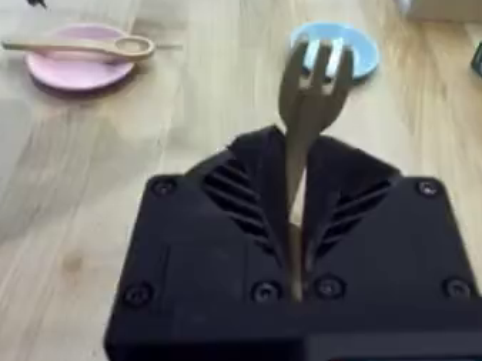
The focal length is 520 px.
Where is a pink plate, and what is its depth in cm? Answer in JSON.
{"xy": [90, 72], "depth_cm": 39.3}
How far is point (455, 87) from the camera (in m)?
0.45
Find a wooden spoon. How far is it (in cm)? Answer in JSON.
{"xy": [129, 47], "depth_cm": 41.2}
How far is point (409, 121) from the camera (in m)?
0.41
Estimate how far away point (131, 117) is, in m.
0.37
